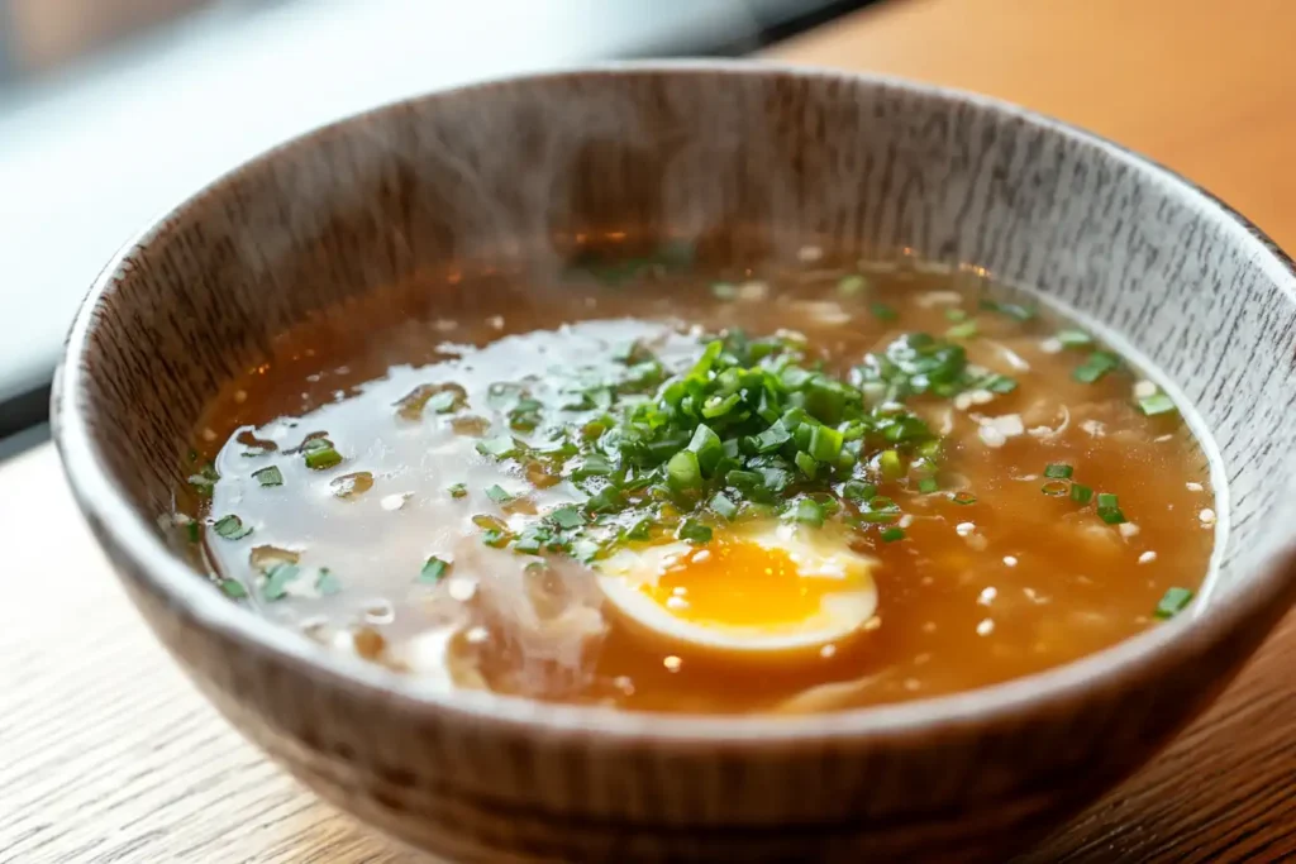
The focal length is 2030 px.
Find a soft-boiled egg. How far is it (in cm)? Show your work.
Position in the image: (746, 592)
Edges: (603, 592), (875, 592)
Size in the image = 875 - 603 = 272 px
Actual size: about 4.3 cm
Depth = focal length * actual size / size in the image = 2030 * 4.3 / 272 = 32.1 cm
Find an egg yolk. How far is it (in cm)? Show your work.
Position in the image: (742, 588)
Edges: (643, 586), (843, 588)
Size in the image = sqrt((843 - 643)^2 + (588 - 586)^2) = 200 px
Actual size: about 3.1 cm
Depth = focal length * actual size / size in the image = 2030 * 3.1 / 200 = 31.5 cm
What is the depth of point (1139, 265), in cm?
36.7
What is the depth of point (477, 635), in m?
0.310
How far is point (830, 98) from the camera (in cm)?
39.2
